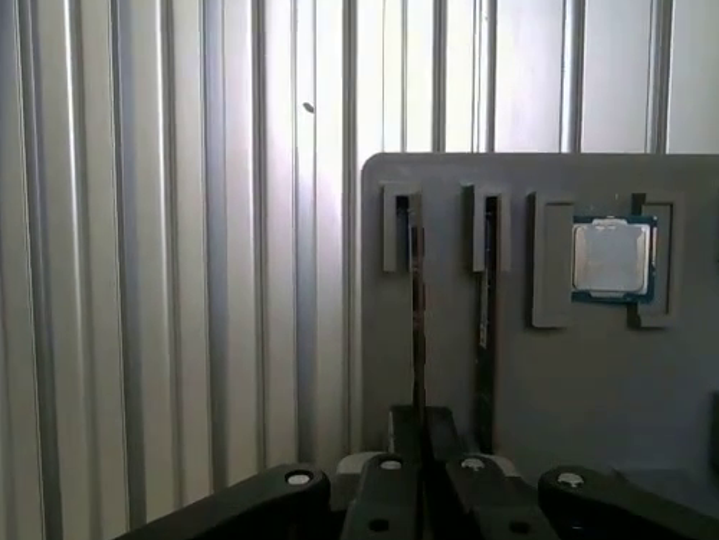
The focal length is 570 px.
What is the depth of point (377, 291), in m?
0.252
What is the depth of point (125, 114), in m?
0.247
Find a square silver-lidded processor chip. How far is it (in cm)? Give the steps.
Pixel: (611, 246)
Edge pixels: (613, 218), (613, 298)
Size in pixels = 298 - 218 = 80 px
True size ≈ 3.5 cm
Distance = focal length * true size / size in pixels = 570 * 3.5 / 80 = 24.9 cm
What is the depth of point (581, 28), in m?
0.248
